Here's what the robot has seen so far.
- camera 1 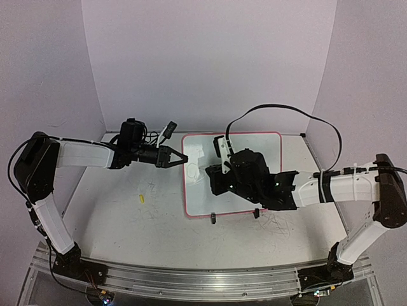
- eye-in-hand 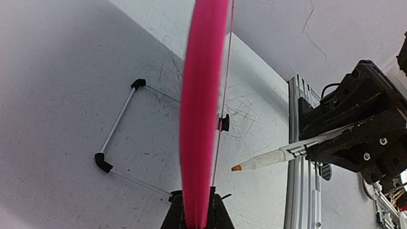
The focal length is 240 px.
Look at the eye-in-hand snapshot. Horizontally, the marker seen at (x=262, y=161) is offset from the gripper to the right.
